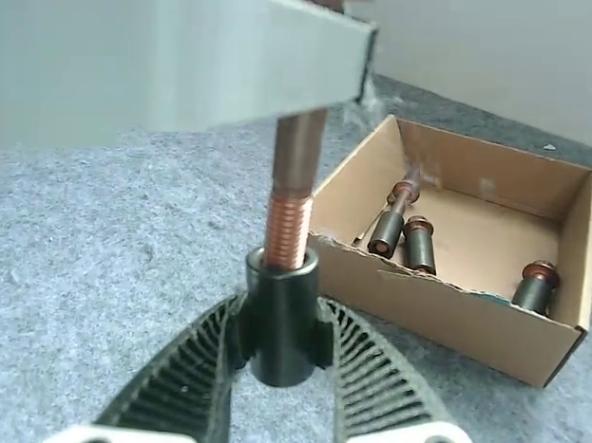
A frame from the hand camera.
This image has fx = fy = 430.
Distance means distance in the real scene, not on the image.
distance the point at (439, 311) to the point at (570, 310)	2.4 inches
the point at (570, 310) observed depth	8.1 inches
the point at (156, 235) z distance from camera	12.2 inches
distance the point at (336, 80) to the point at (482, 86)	17.6 inches
